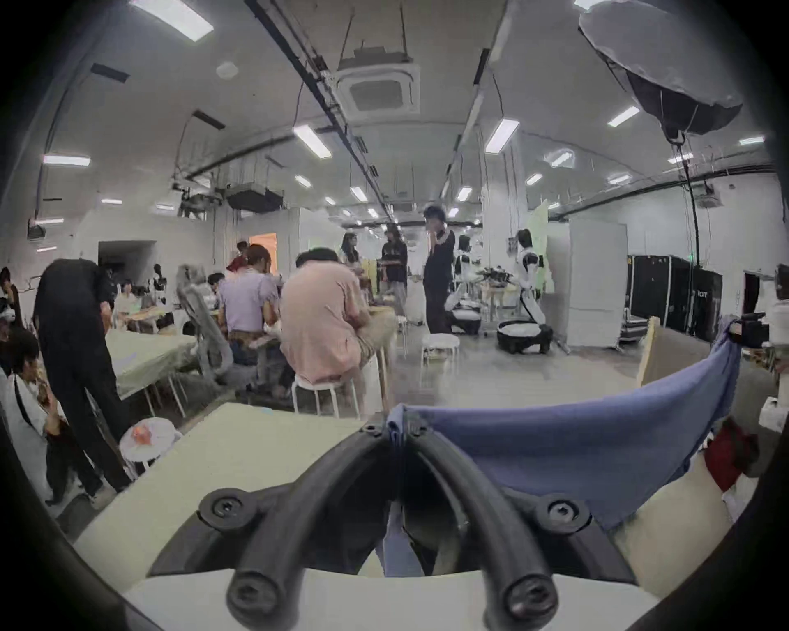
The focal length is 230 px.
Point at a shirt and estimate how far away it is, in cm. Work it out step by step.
Position in the image: (321, 347)
Endpoints: (321, 261), (321, 381)
Size in the image = 381 - 261 = 120 px
Physical size ≈ 59.0 cm
Distance from the camera = focal length · physical size / size in the image = 230 · 59.0 / 120 = 113.1 cm
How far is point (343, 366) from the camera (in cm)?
107.3
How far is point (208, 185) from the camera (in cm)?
441.4
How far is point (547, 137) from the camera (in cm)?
428.6
